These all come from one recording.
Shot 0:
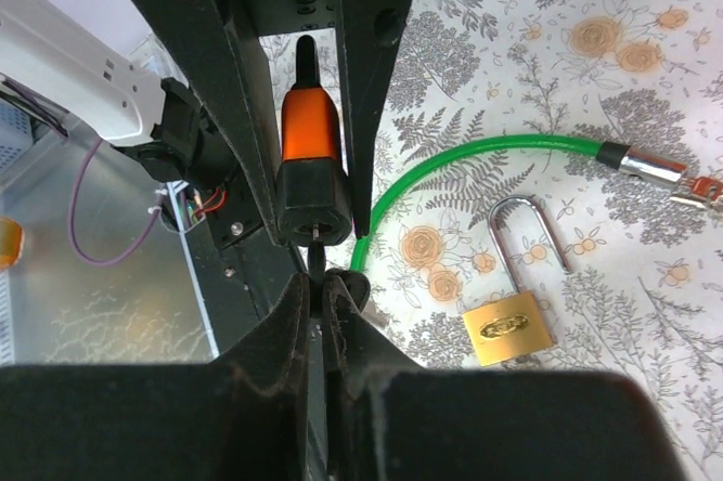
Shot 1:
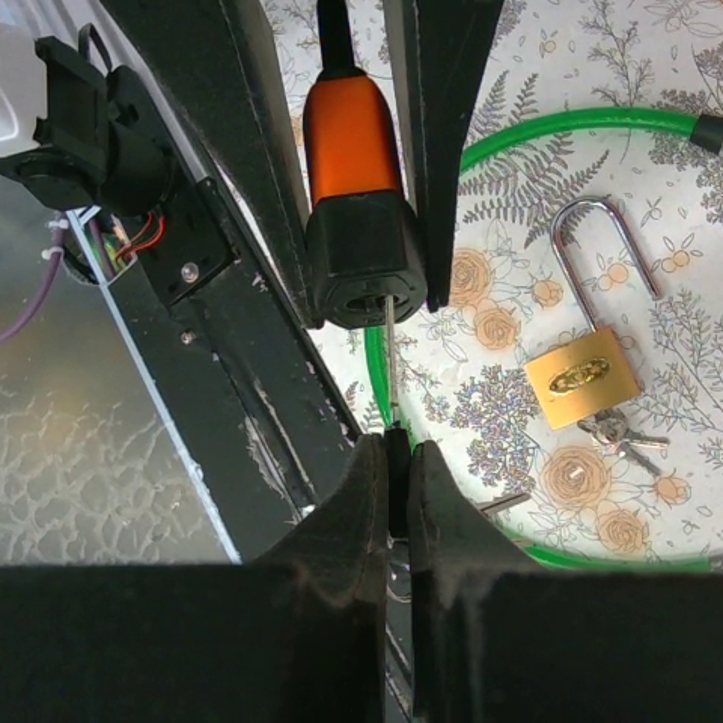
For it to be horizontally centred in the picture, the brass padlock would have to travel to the left.
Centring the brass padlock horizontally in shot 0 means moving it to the left.
